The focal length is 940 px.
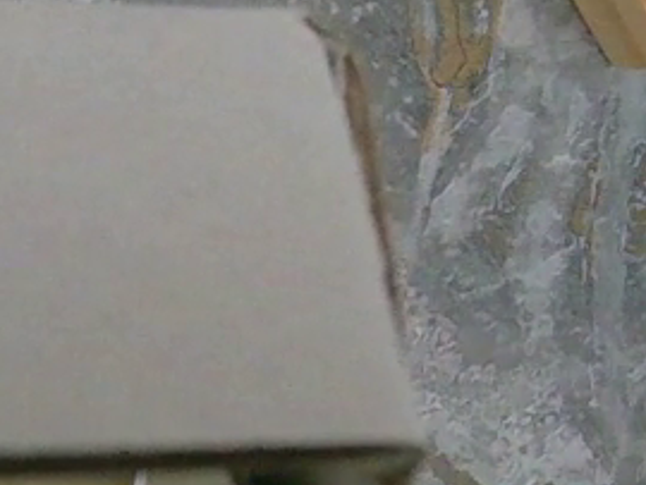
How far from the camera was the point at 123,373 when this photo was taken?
0.123ft

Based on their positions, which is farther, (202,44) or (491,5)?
(491,5)

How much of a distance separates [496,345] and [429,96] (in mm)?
43

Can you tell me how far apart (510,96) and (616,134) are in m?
0.02

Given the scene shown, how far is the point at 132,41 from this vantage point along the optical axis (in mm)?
48

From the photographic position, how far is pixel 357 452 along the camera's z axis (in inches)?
1.53

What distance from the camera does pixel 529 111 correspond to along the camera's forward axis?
0.16 meters

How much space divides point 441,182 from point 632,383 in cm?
5.4

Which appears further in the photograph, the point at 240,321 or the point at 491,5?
the point at 491,5

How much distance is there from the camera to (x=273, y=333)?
1.58 inches

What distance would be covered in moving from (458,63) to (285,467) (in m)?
0.12

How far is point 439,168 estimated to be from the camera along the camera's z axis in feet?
0.50

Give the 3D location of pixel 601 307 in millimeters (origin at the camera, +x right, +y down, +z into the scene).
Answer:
(47, 11, 171)

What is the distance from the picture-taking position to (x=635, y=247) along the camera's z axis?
6.80 inches

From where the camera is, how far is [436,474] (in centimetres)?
16.0

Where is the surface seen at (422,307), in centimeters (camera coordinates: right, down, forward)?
(1.5, 1.0, 15.5)

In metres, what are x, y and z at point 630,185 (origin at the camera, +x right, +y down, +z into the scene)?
(0.052, -0.010, 0.170)

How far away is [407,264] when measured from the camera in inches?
6.01

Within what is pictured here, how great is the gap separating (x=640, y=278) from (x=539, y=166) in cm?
3.0

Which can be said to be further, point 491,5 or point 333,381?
point 491,5
